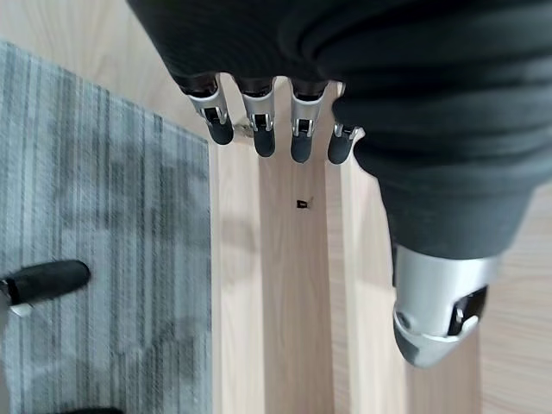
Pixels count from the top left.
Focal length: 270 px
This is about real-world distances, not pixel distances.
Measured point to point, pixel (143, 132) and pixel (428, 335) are 65.8 cm apart.
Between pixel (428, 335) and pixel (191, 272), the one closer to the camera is pixel (428, 335).
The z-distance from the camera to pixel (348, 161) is 31.7 cm.
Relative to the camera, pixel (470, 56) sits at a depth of 4.3 cm.
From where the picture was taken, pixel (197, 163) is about 65.4 cm away.
